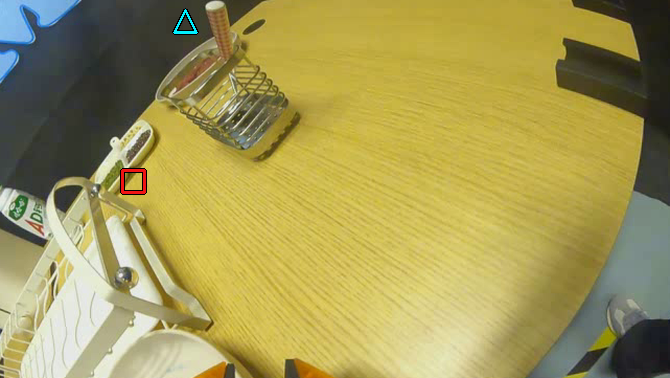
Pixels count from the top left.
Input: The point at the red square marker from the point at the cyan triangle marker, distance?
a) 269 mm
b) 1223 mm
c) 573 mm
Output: c
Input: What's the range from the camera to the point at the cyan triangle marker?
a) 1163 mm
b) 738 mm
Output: b
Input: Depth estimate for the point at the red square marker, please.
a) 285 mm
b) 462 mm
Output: b
